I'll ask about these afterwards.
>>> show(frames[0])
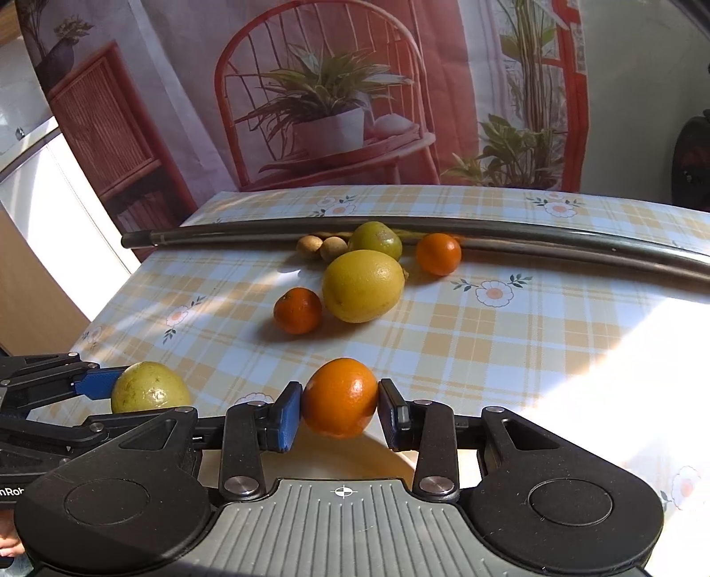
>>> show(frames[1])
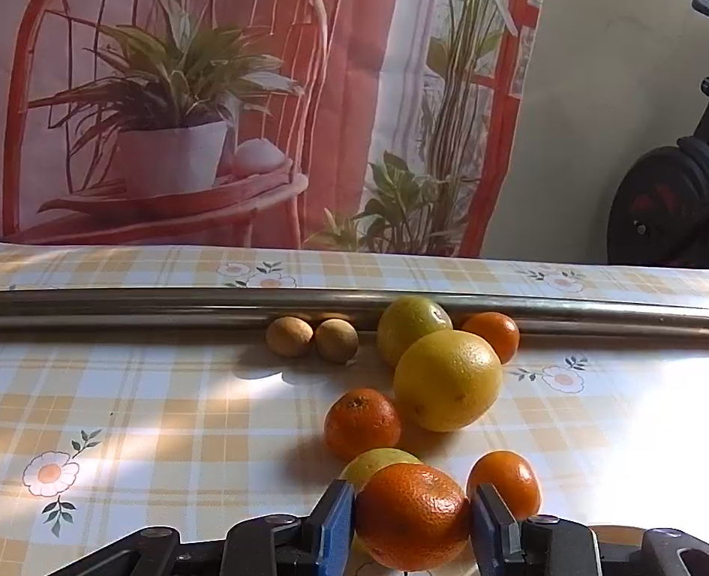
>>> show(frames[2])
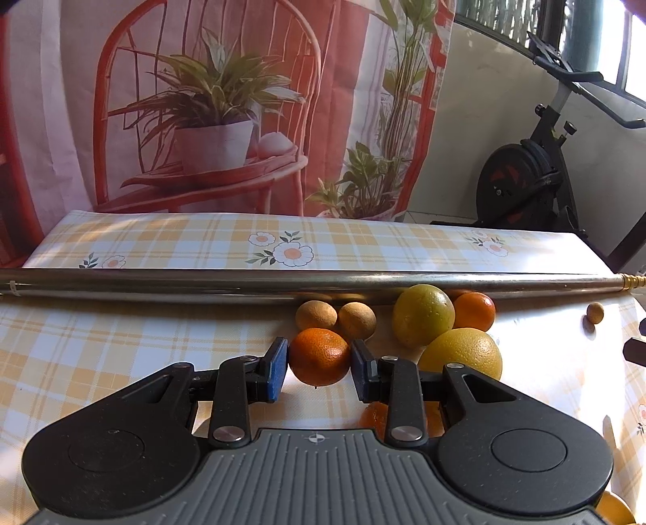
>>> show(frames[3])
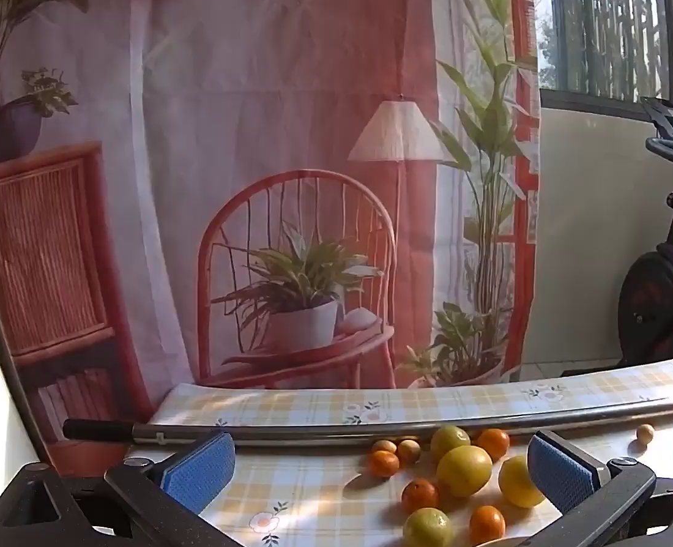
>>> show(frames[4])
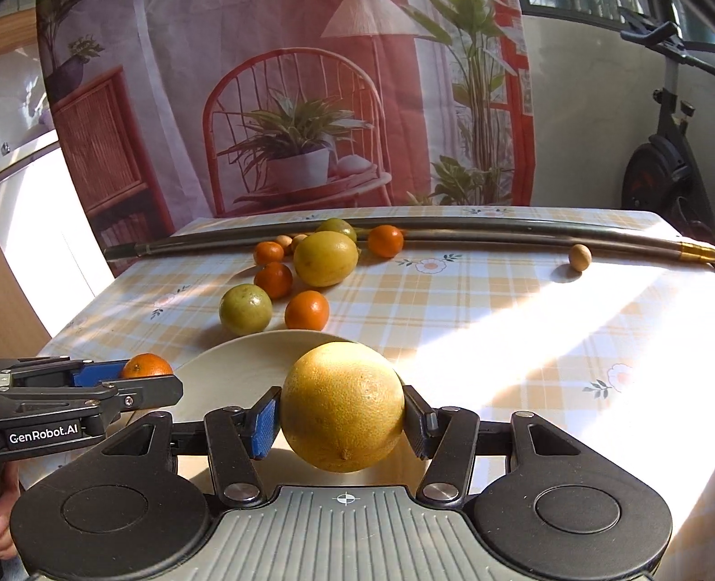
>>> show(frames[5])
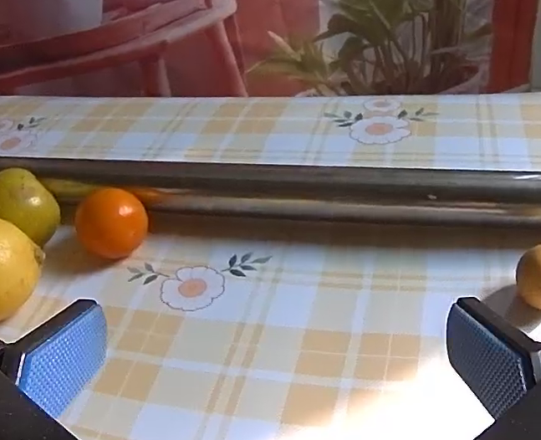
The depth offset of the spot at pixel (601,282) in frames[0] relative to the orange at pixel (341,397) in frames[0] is 9.1 centimeters.
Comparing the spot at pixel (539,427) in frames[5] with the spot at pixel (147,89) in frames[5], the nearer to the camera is the spot at pixel (539,427) in frames[5].
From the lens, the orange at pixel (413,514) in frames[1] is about 12.7 centimeters away.
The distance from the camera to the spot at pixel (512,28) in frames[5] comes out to 89.3 centimeters.
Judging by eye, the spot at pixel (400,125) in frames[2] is 73.5 centimeters from the camera.
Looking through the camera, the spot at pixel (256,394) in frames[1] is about 31.7 centimeters away.
